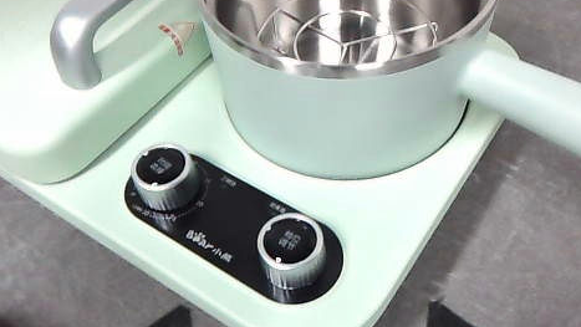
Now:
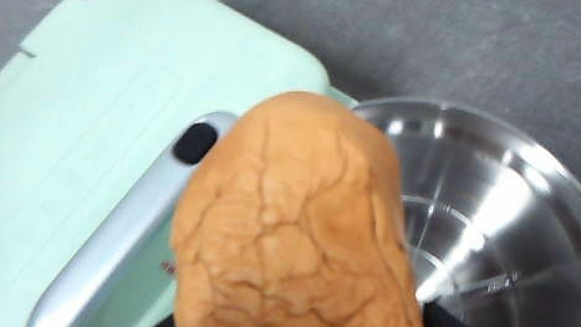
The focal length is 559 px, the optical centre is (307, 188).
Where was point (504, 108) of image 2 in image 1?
hidden
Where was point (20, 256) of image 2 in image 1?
[43, 30]
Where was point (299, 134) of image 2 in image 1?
out of view
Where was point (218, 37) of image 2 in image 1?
out of view
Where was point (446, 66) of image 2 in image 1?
out of view
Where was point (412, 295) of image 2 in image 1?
moved
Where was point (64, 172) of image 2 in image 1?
out of view
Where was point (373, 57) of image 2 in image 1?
out of view
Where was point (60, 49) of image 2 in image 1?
out of view
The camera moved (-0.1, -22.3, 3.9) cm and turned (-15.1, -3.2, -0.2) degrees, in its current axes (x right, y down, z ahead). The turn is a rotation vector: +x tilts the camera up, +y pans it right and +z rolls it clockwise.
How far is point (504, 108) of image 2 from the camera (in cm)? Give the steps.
Same point in image 1: hidden, so can't triangulate
Depth ≈ 38.4 cm
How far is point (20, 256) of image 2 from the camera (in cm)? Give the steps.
Same point in image 1: (43, 30)
Lens distortion: small
Without the rotation = (43, 30) rotated by (15.1, 3.2, 0.2) degrees = (53, -140)
Parallax in y = -140 - 256 = -396 px
Pixels from centre = -140 - 188 = -328 px
Depth = (focal length * move down - pixels from centre * move ahead) / parallax = (559 * (-22.3) - (-328) * 3.9) / (-396) = (-12465.7 - (-1279.2)) / (-396) = -11186.5 / (-396) = 28.2 cm
